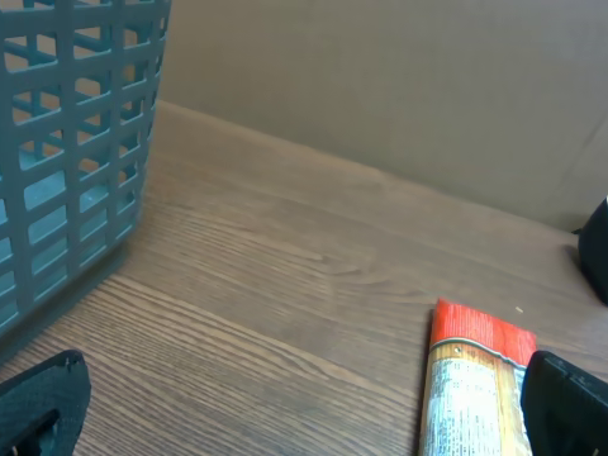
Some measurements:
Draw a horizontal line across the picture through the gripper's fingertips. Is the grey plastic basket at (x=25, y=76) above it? Yes.
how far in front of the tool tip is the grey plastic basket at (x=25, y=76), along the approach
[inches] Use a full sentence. The gripper's remaining advance to be level with the grey plastic basket at (x=25, y=76) is 4.3 inches.
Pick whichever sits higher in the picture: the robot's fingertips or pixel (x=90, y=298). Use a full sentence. In the picture, pixel (x=90, y=298) appears higher than the robot's fingertips.
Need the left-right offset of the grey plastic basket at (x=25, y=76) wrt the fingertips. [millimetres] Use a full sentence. Lining my fingers up with the grey plastic basket at (x=25, y=76) takes a sideways move of 113 millimetres left.
